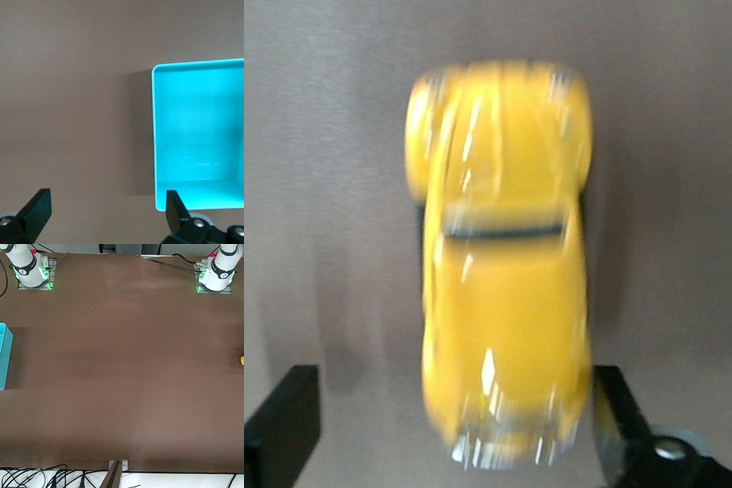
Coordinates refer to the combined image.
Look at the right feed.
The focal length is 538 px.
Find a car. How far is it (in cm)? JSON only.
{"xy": [500, 271], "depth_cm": 11.9}
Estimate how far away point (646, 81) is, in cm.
14.8
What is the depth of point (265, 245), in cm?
15.2
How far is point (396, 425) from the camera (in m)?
0.161
